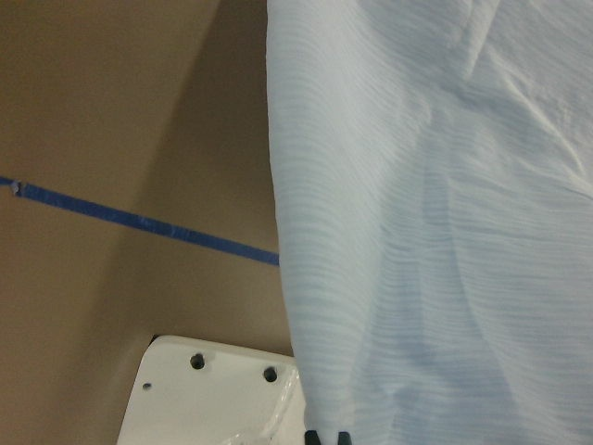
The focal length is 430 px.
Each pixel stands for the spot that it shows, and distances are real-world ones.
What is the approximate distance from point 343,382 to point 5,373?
0.275 meters

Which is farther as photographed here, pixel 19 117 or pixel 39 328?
pixel 39 328

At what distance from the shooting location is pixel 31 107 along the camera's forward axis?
274 millimetres

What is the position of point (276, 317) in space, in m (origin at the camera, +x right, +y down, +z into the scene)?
(-0.017, 0.076, 0.352)

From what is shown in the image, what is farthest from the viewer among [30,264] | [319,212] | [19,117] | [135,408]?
[135,408]

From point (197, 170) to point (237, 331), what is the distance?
0.436 ft

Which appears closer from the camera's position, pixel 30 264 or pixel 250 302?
pixel 30 264

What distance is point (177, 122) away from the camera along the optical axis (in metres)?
0.299

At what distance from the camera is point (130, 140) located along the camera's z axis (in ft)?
0.964

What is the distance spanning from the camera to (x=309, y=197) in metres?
0.187

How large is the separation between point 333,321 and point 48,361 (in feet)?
0.824

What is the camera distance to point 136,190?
0.995 ft

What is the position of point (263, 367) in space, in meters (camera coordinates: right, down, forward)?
(-0.027, 0.114, 0.346)

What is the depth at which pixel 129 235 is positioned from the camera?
1.016 ft

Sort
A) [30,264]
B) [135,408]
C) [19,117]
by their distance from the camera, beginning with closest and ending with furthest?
[19,117] < [30,264] < [135,408]

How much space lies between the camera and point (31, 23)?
263 millimetres

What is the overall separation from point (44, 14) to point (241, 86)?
0.127m

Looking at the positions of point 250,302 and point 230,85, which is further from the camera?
point 250,302

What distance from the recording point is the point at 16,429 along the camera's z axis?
319mm

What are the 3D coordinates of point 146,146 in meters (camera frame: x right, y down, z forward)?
(-0.104, -0.054, 0.298)

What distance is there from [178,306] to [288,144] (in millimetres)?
185

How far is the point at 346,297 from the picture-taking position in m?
0.192

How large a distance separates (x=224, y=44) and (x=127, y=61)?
0.213 ft
